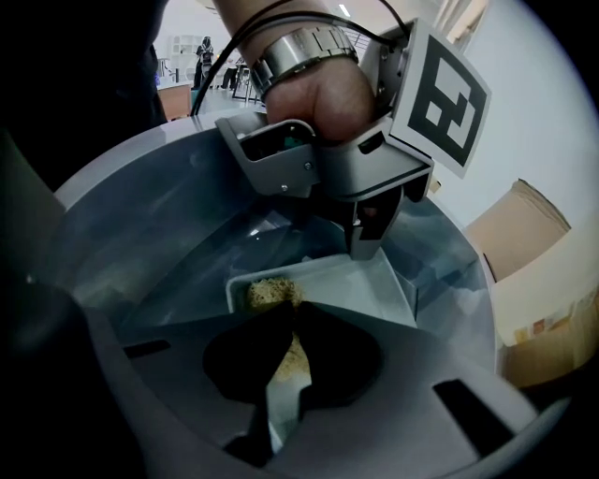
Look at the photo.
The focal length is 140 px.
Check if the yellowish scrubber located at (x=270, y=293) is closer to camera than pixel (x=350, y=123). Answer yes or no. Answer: no
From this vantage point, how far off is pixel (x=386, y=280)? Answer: The depth is 17.4 centimeters.
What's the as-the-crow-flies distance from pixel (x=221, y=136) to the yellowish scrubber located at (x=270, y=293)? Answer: roughly 13.5 centimeters
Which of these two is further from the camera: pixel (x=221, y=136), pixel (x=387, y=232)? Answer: I think pixel (x=387, y=232).
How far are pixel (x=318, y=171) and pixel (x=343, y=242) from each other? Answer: It's about 14.8 centimeters.
